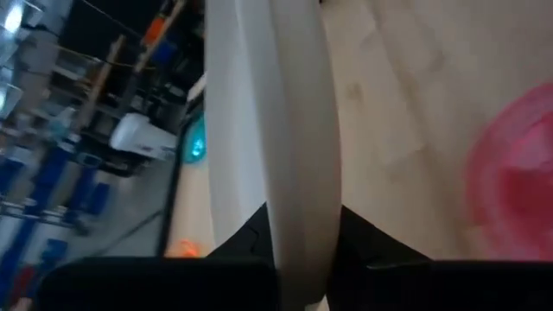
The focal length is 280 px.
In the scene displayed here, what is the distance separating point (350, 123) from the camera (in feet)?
1.11

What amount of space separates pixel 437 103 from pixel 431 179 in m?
0.08

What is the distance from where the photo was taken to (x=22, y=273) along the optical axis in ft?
10.20

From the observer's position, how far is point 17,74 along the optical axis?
2910 millimetres

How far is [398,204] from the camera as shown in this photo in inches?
10.08

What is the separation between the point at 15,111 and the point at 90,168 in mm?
908

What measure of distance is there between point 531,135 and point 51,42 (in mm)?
3994

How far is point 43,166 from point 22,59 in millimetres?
1151

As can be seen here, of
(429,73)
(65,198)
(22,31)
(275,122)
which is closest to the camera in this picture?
(275,122)

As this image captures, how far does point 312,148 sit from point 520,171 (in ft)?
0.71

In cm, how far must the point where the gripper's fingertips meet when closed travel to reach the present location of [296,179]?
5.1

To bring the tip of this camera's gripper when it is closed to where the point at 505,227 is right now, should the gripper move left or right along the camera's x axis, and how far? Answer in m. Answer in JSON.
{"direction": "right", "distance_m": 0.150}

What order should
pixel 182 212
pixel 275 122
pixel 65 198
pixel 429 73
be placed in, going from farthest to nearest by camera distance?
pixel 65 198 → pixel 182 212 → pixel 429 73 → pixel 275 122

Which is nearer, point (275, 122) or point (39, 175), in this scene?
point (275, 122)

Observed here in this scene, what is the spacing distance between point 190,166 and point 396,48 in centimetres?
50.8

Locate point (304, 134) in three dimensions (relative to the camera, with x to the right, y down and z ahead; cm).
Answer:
(0.6, -0.5, 6.2)

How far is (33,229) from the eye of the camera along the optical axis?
10.305 feet

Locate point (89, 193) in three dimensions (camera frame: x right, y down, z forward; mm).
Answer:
(-2304, 418, 3379)

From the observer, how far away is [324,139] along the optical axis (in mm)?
64

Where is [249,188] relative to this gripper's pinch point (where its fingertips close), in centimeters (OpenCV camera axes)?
(-3.0, 0.2, 8.5)

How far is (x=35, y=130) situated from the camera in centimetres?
305.5

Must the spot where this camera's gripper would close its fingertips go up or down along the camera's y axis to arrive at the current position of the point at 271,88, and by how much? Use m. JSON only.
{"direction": "up", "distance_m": 0.034}

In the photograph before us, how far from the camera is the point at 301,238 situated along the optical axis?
63mm

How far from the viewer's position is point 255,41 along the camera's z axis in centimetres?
6.3

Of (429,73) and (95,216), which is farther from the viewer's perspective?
(95,216)

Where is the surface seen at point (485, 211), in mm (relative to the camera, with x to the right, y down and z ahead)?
(154, 39, 207)

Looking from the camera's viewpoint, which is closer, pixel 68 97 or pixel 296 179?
pixel 296 179
